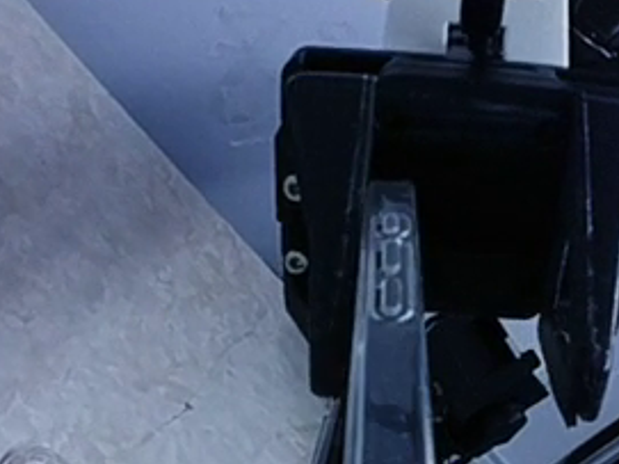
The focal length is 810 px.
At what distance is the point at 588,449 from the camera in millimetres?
790

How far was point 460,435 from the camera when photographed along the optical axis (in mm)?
525

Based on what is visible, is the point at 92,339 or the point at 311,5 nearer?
the point at 92,339

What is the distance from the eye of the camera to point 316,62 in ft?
0.662

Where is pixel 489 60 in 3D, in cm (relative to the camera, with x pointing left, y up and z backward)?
(-4.7, 4.5, -20.6)

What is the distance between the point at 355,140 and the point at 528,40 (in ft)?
0.210

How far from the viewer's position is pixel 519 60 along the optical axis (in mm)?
209

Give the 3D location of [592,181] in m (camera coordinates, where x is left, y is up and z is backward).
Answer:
(-0.062, 0.011, -0.170)

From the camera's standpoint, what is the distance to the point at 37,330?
1.331ft

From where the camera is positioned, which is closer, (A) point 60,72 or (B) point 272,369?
(B) point 272,369

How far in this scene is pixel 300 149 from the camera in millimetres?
178

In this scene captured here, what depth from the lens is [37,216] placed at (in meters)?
0.472

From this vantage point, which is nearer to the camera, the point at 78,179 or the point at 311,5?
the point at 78,179

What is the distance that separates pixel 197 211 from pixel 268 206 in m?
0.119

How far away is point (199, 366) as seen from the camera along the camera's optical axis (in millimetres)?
505

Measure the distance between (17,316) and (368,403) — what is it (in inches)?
13.35

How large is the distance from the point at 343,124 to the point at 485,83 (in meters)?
0.040

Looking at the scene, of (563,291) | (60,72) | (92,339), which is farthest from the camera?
(60,72)

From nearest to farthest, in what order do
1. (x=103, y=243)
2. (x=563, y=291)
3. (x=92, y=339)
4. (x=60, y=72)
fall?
(x=563, y=291) < (x=92, y=339) < (x=103, y=243) < (x=60, y=72)

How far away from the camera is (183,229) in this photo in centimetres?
61.6

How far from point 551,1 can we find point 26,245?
0.340 meters

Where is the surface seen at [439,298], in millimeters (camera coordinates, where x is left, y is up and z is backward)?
(-32, -17, -200)
